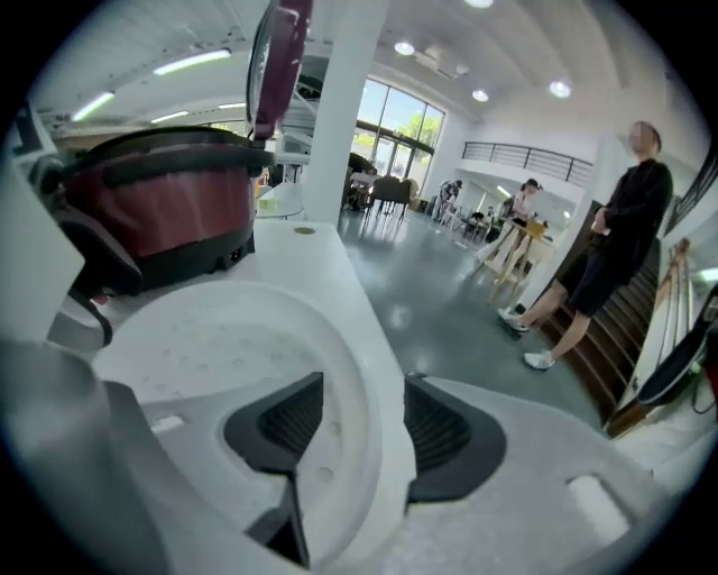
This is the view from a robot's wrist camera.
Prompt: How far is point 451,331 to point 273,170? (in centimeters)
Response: 563.4 centimetres

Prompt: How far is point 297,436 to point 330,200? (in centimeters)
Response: 124.2 centimetres

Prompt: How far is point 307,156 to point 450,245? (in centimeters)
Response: 269.5 centimetres

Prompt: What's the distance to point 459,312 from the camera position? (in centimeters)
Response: 129.6 centimetres

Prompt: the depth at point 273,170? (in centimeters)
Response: 392.4 centimetres

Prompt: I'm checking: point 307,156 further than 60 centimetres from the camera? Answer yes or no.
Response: yes

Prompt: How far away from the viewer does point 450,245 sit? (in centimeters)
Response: 284.7 centimetres

